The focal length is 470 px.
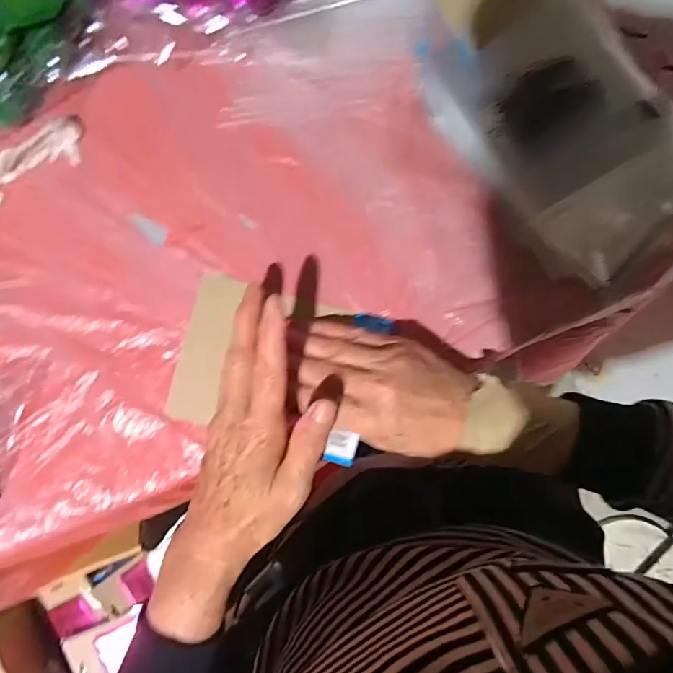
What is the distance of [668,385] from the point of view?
76.5cm

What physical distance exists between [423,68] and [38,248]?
31.9 cm

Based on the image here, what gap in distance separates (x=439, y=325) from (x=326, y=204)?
0.424 ft

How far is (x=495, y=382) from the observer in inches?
12.99

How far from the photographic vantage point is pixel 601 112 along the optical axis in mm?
363

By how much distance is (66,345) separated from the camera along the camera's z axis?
35.7 cm

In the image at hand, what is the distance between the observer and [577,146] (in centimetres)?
36.0

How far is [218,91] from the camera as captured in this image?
372 mm

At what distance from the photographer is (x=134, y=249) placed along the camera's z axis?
36.2 cm

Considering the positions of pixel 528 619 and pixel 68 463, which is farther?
pixel 68 463

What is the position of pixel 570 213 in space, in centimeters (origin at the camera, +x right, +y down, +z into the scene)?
(17.7, -9.2, 36.2)

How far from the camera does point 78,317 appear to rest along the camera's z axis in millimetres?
358

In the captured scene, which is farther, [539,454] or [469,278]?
[469,278]

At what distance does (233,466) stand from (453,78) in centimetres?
33.0

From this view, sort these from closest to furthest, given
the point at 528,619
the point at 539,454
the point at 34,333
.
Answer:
the point at 528,619 < the point at 539,454 < the point at 34,333

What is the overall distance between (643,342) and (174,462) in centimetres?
76.4

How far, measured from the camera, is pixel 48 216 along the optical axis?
1.187 ft

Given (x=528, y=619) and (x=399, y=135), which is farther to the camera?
(x=399, y=135)

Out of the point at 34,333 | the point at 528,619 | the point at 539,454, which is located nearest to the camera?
the point at 528,619

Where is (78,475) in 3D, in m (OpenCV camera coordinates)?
(-0.194, 0.106, 0.350)

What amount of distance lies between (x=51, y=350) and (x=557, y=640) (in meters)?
0.369

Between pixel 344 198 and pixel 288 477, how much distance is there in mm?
216

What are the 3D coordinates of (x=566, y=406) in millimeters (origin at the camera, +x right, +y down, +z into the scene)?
(159, 49, 320)
